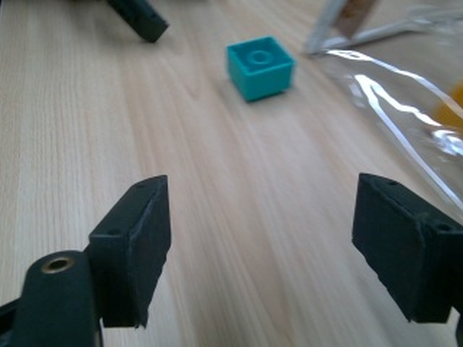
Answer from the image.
is the teal brick seen at 261,68 thinner than 0.02 m across
Answer yes or no.
Answer: No.
Give me the range from the camera to the bag seen at 439,122. Use m. Leave out the unit.
Answer: 0.185
